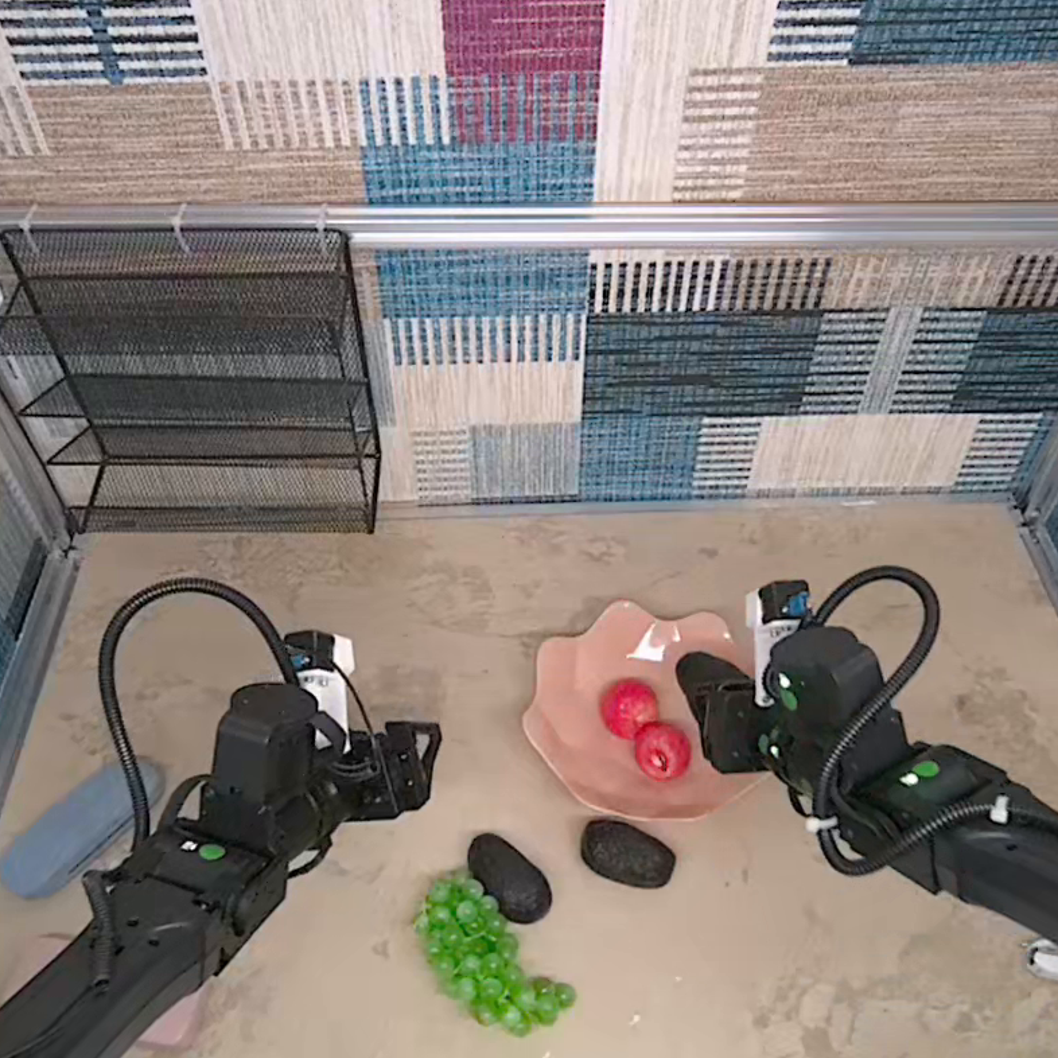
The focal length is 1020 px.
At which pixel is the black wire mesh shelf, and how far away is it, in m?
(146, 374), 1.117 m
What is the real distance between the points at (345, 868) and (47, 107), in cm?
72.2
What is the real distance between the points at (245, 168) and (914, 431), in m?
0.79
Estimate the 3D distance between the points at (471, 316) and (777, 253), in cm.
31.8
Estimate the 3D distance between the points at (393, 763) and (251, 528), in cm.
56.4
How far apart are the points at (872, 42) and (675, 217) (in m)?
0.21
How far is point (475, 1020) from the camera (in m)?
0.82
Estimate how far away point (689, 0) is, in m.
0.83
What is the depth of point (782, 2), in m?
0.83
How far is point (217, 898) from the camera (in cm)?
58.4
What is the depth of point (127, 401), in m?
1.14
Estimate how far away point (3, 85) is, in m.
0.87
